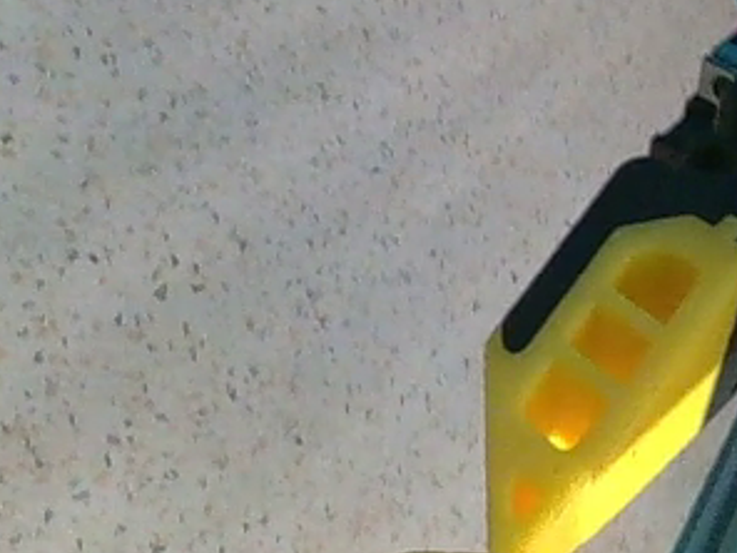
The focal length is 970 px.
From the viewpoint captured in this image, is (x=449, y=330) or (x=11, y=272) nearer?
(x=11, y=272)

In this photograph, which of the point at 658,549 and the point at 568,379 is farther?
the point at 658,549

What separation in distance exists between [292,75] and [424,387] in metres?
0.112

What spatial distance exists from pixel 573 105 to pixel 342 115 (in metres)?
0.151

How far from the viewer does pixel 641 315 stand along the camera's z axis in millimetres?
143

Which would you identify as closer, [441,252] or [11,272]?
[11,272]

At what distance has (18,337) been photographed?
0.232m

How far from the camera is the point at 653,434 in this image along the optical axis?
150mm

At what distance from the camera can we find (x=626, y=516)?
0.407 metres

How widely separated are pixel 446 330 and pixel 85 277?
139mm

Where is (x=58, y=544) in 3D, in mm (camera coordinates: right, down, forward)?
(-71, 62, 230)

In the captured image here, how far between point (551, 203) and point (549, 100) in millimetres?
48

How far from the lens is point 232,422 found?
0.891ft

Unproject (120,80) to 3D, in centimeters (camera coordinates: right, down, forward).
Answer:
(-6.6, -5.2, 26.3)

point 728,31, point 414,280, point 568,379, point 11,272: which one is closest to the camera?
point 568,379

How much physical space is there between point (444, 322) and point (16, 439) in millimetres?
158

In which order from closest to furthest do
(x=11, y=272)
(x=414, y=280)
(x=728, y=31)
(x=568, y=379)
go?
(x=568, y=379) < (x=11, y=272) < (x=414, y=280) < (x=728, y=31)

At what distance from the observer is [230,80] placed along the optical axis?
29.0cm

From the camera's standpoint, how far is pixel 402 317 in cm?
32.8

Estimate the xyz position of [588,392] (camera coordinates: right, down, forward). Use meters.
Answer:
(0.033, 0.017, 0.144)

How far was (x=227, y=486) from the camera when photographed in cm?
26.7

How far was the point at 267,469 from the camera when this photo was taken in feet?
0.909

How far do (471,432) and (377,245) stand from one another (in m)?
0.076
